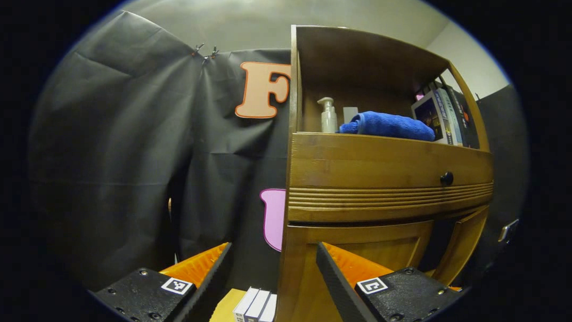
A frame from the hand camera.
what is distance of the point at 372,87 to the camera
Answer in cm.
58.8 centimeters
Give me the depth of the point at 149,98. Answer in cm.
38.8 centimeters
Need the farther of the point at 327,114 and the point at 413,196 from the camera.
The point at 327,114
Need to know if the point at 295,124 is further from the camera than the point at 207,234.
Nope
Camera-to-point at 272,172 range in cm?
59.1 centimeters
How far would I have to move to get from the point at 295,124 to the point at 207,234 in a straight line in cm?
52.2 centimeters
